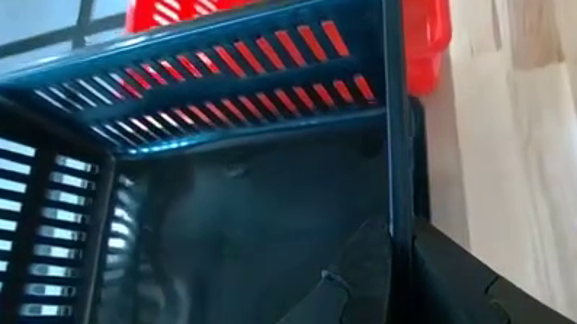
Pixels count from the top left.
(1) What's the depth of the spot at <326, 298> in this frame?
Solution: 6.7 cm
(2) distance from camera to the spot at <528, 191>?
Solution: 31.7 cm
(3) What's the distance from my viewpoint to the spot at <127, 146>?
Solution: 20.3 cm
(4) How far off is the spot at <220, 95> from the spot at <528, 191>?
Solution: 24.9 cm
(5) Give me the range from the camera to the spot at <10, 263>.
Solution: 17.9 cm
